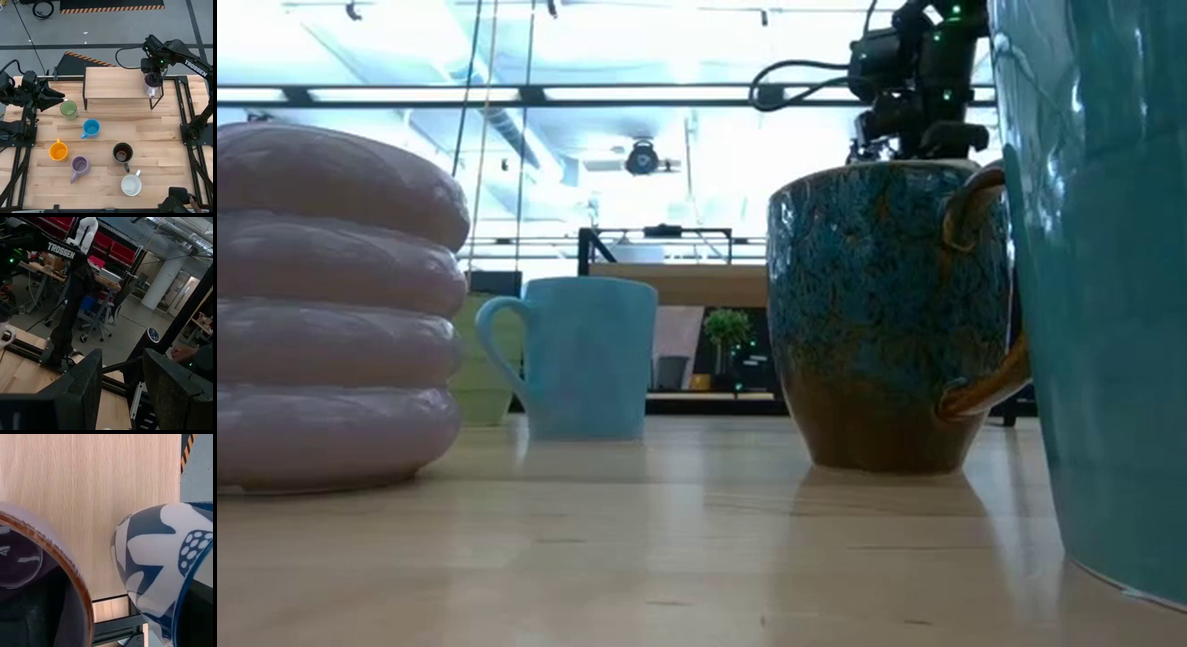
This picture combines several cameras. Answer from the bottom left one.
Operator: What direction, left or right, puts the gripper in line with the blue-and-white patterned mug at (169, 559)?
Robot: right
